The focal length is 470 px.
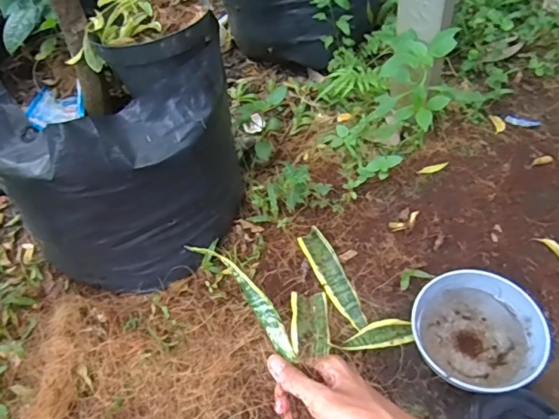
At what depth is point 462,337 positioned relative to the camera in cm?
63.0

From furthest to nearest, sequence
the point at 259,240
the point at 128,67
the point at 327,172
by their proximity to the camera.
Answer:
1. the point at 327,172
2. the point at 259,240
3. the point at 128,67

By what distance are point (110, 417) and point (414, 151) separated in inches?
24.74

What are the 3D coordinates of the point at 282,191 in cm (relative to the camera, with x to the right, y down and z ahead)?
(0.4, -3.0, 78.0)

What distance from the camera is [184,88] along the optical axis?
22.07 inches

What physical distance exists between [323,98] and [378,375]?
1.739ft

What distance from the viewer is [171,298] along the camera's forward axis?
70.3 cm

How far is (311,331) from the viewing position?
0.65 m

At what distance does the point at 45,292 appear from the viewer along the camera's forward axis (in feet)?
2.39

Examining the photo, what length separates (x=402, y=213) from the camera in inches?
30.05

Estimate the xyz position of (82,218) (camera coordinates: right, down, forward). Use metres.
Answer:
(-0.243, 0.012, 0.571)

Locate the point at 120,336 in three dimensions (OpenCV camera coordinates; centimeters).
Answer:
(-22.8, 18.2, 66.5)

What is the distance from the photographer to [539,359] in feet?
1.84

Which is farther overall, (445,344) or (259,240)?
(259,240)

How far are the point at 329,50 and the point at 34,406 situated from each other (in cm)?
76.1

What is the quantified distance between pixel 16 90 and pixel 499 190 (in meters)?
0.75

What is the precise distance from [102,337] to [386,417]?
1.509 ft

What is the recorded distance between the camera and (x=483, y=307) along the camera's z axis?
63.7 cm

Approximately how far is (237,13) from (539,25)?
63.0cm

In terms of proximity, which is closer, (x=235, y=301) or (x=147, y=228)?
(x=147, y=228)

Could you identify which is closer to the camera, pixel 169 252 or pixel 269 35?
pixel 169 252

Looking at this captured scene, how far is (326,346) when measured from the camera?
2.064 feet

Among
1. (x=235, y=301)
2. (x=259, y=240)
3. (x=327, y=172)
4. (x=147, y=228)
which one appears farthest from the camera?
(x=327, y=172)
